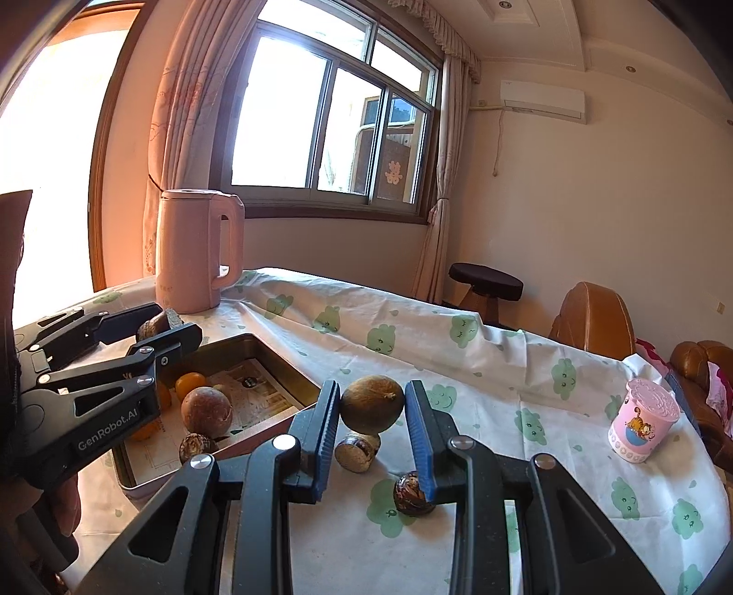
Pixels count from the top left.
Tell me how wide the round brown kiwi-like fruit near x=372, y=401 is.
Answer: 29 mm
Distance from the brownish round fruit near x=205, y=408 to the round brown kiwi-like fruit near x=372, y=401?
Answer: 170 mm
depth from camera for the round brown kiwi-like fruit near x=372, y=401
Answer: 111 mm
What's the camera's distance to the brownish round fruit near x=205, y=408?
Answer: 198 mm
